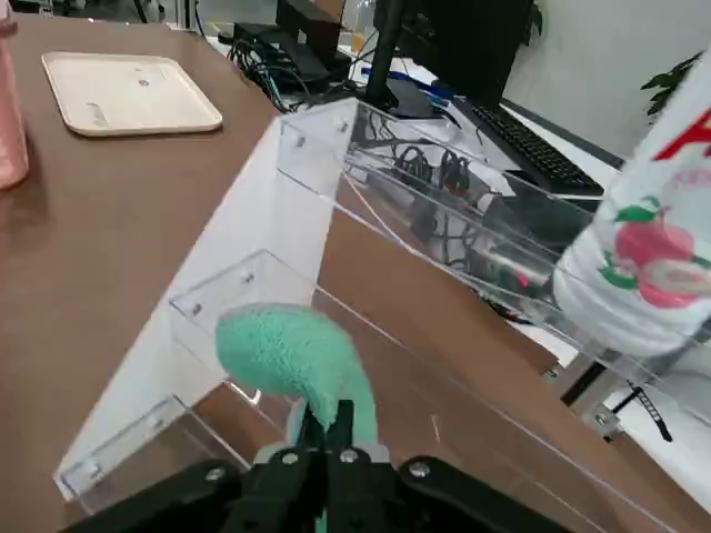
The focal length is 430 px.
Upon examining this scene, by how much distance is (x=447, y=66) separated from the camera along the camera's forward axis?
85.6cm

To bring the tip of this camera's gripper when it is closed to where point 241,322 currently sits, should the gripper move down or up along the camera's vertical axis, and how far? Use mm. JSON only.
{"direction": "up", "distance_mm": 35}

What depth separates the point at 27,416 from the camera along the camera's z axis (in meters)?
0.296

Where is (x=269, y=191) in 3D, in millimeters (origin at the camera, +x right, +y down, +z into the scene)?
(-54, -48, 266)

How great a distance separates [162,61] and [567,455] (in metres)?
0.913

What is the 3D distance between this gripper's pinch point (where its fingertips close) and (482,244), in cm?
11.0

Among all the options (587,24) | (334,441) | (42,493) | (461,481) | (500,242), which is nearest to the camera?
(461,481)

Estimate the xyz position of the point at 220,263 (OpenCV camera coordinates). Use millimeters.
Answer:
(-84, -3, 265)

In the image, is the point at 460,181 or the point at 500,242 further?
the point at 460,181

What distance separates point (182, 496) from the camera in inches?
3.67

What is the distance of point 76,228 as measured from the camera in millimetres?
445

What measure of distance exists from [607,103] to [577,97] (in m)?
0.216

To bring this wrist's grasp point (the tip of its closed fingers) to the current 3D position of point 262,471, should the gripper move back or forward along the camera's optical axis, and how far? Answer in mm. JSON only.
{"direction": "back", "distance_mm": 53}

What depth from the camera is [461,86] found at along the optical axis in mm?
838

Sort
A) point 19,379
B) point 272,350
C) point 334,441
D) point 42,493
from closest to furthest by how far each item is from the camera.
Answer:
point 334,441
point 272,350
point 42,493
point 19,379

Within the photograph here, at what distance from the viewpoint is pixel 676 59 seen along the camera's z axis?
2.563 metres

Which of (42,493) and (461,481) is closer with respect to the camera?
(461,481)

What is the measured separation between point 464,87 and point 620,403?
0.635m

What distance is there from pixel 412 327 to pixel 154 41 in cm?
88.0

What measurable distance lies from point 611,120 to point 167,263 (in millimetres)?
3294

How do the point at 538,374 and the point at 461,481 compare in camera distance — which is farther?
the point at 538,374

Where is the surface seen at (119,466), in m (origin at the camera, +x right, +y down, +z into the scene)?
(-0.158, 0.132, 0.283)

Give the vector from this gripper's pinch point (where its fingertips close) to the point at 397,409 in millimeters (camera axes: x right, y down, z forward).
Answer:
(43, 67, 215)

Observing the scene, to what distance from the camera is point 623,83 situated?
9.181 ft

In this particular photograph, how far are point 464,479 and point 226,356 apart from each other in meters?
0.091

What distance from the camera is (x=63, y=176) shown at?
50.6 cm

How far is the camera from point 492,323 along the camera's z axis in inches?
18.82
